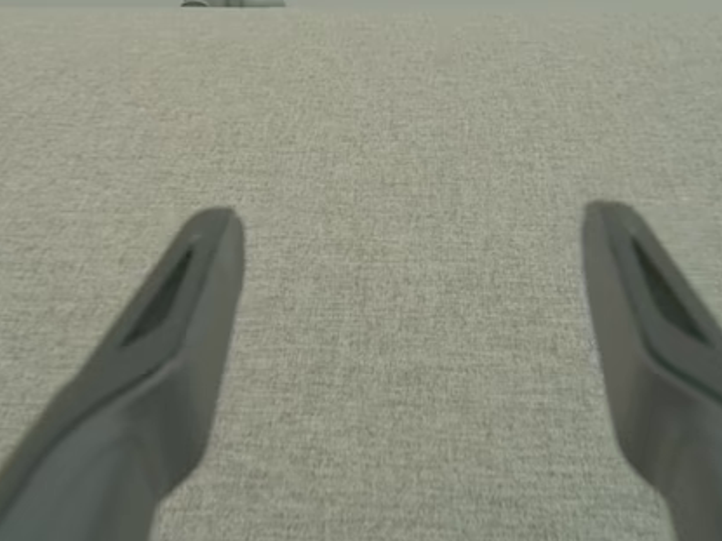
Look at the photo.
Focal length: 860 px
> Is the spot at pixel column 503, row 21 or is the spot at pixel column 334, row 423 the farther one from the camera? Answer in a sentence.
The spot at pixel column 503, row 21 is more distant.
> Is the spot at pixel column 644, row 66 or is the spot at pixel column 411, row 263 the farther one from the camera? Answer in a sentence.
The spot at pixel column 644, row 66 is more distant.
> Is the spot at pixel column 493, row 159 or is the spot at pixel column 79, row 446 the farther one from the camera? Answer in a sentence.
The spot at pixel column 493, row 159 is more distant.
> What is the depth value of the spot at pixel column 374, row 388? Tell me briefly.
Maybe 9.6 in.
> What's the straight distance from the spot at pixel column 334, row 423 over to the spot at pixel column 644, row 66? Answer in a sentence.
That's roughly 9.8 in.
